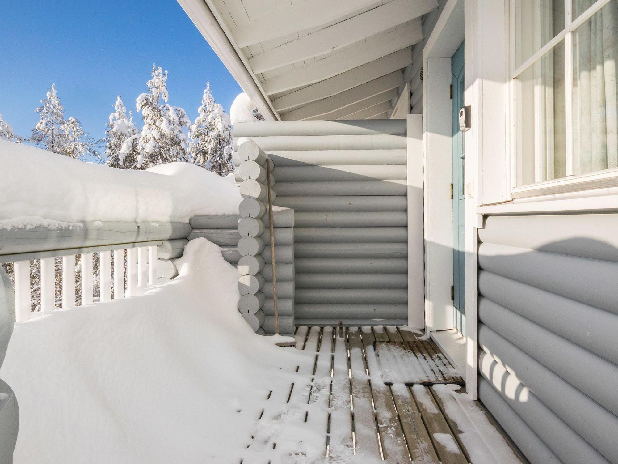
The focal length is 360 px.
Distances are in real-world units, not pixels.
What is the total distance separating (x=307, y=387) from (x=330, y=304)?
163 cm

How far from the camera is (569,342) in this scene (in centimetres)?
144

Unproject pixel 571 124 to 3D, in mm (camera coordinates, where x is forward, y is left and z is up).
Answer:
(1570, -1155, 471)

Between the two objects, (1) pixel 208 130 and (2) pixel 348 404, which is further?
(1) pixel 208 130

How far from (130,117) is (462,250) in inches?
819

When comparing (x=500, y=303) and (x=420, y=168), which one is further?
(x=420, y=168)

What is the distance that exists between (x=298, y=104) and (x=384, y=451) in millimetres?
4441

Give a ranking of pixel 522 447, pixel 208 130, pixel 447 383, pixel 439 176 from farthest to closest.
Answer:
pixel 208 130
pixel 439 176
pixel 447 383
pixel 522 447

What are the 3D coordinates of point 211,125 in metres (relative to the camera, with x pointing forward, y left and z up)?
(15.71, 4.29, 4.64)

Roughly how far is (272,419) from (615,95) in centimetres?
226

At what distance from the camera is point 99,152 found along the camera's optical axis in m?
18.6

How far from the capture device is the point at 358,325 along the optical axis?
4099mm

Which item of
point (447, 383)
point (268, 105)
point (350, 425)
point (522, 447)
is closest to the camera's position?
point (522, 447)

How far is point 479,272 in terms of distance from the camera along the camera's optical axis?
7.49 feet

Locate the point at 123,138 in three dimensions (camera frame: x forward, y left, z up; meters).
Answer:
(16.70, 8.64, 4.35)

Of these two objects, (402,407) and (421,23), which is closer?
(402,407)

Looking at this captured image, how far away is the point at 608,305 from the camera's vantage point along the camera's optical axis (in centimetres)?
123

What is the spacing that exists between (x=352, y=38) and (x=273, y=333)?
120 inches

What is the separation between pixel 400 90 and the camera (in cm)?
529

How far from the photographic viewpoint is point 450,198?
3.64 metres

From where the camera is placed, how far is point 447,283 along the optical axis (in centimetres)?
362

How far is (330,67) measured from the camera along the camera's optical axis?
4191 millimetres

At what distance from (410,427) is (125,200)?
242cm
